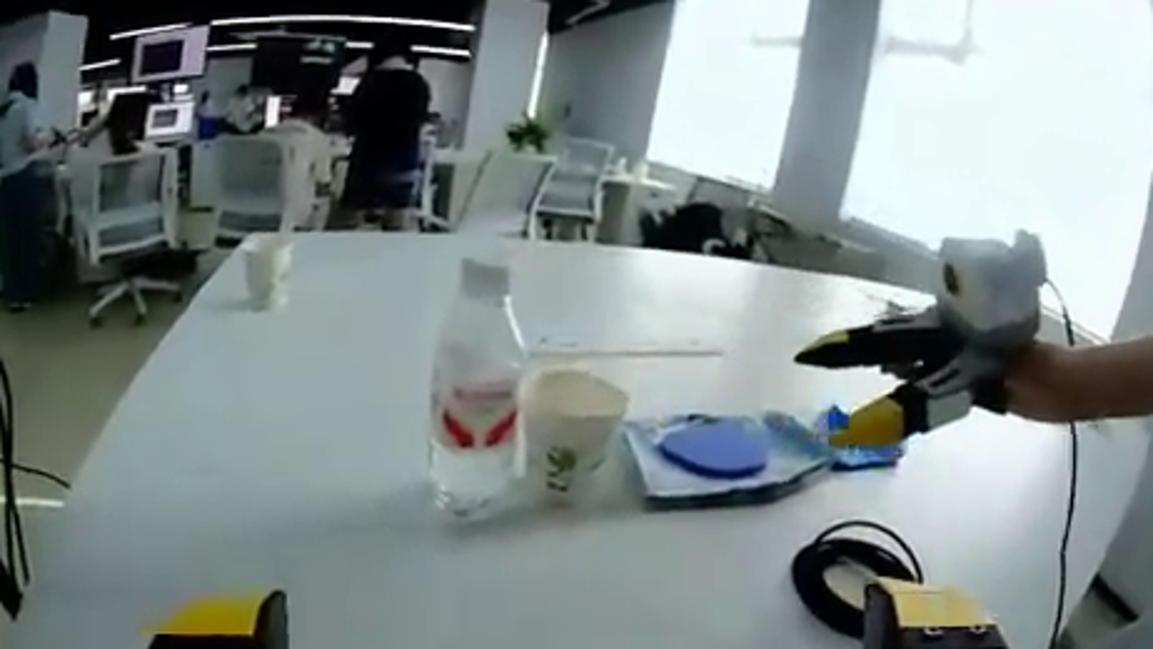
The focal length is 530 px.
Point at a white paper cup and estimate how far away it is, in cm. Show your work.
Location: (572, 405)
Edge pixels: (544, 495), (586, 372)
Span in the image = √((586 - 544)² + (495 - 372)²) = 130 px
True span ≈ 9.5 cm
Depth = focal length × true span / span in the image = 530 × 9.5 / 130 = 38.7 cm
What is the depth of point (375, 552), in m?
0.308
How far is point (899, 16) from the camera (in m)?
2.057
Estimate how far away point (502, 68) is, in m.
5.022
